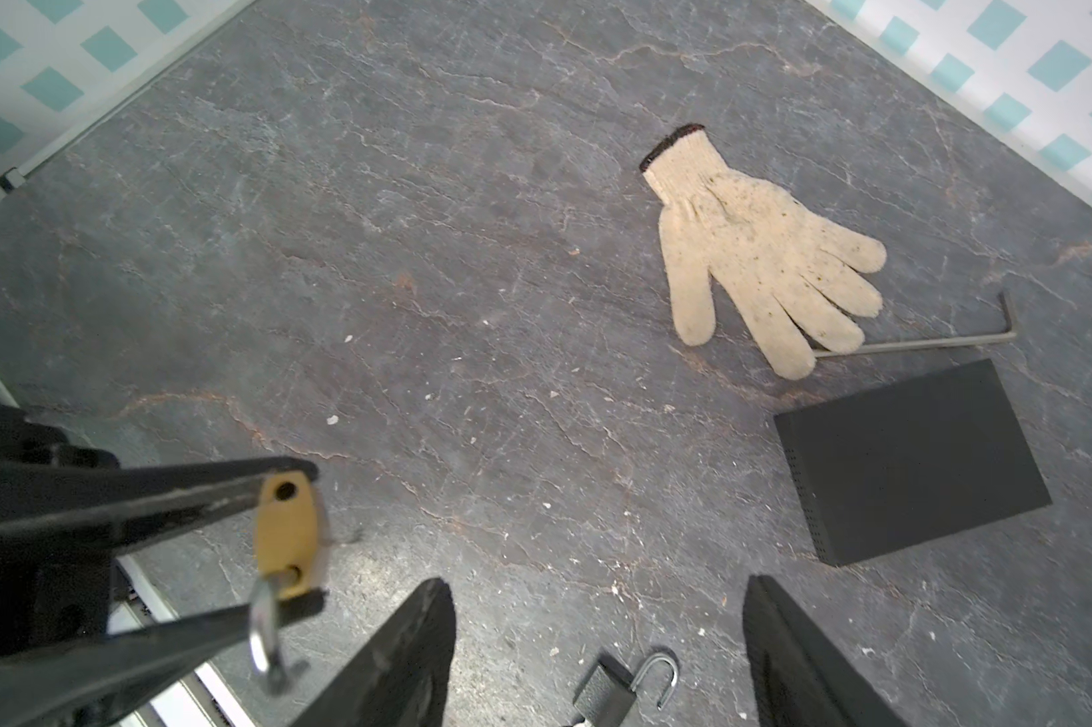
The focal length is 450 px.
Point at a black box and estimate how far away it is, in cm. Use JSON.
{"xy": [909, 460], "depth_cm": 30.9}
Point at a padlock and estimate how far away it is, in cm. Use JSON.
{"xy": [607, 693], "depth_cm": 28.9}
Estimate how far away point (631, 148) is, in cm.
39.3
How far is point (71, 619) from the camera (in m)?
0.118
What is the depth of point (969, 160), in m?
0.393
